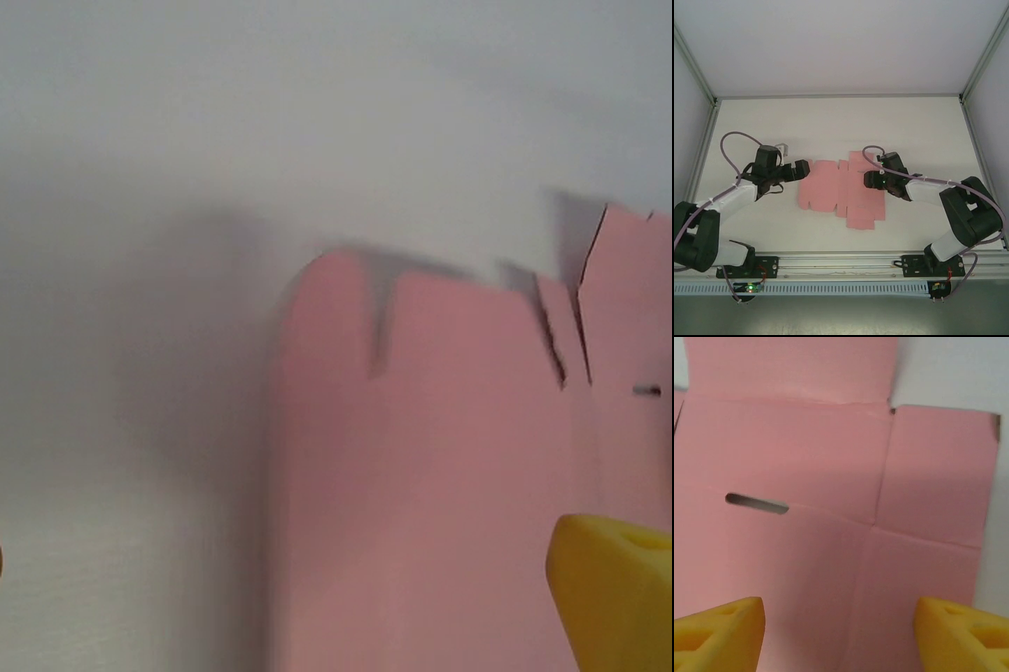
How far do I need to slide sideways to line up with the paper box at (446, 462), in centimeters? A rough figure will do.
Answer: right 6 cm
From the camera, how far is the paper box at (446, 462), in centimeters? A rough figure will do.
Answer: around 21 cm
